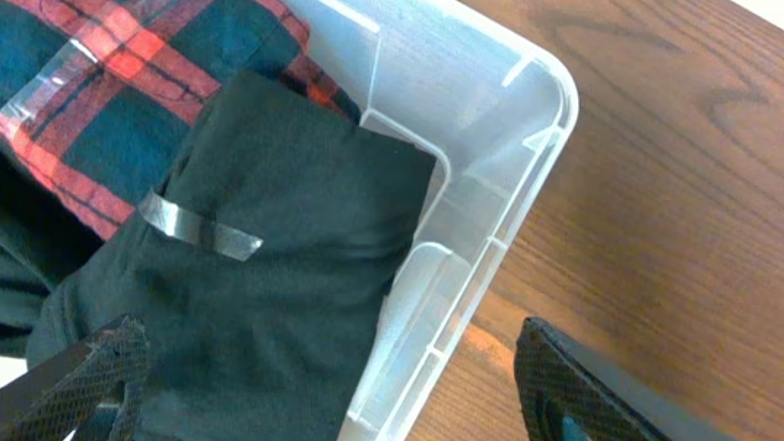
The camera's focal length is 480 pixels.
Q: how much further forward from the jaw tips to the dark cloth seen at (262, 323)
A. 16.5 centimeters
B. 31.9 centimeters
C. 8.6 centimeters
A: C. 8.6 centimeters
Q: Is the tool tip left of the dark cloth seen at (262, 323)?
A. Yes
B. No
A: B. No
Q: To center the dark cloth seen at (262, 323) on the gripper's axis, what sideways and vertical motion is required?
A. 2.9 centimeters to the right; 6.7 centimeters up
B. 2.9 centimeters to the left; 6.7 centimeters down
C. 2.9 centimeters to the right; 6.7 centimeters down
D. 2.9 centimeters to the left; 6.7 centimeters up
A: B. 2.9 centimeters to the left; 6.7 centimeters down
